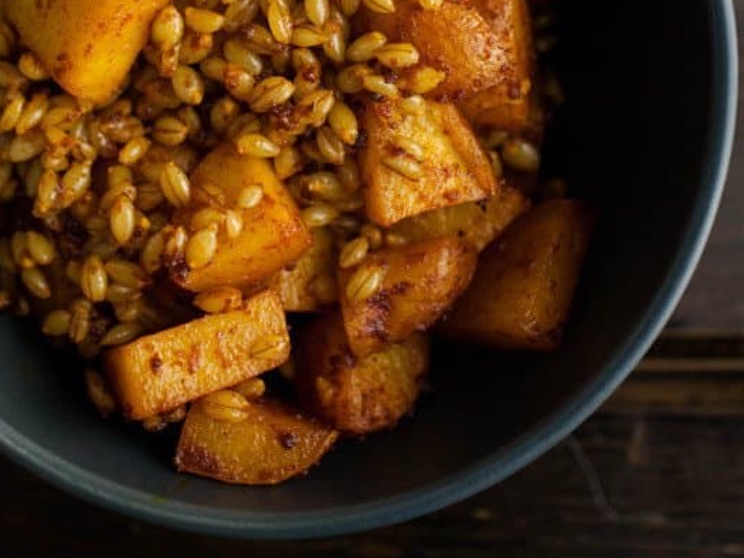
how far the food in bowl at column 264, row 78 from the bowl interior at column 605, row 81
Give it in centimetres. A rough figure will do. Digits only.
7

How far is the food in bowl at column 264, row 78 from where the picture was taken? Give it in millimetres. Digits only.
338

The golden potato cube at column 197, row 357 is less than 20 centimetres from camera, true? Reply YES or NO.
NO.

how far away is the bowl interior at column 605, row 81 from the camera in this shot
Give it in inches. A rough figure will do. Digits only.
14

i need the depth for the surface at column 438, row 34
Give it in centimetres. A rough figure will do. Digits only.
33

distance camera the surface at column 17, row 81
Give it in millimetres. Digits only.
343

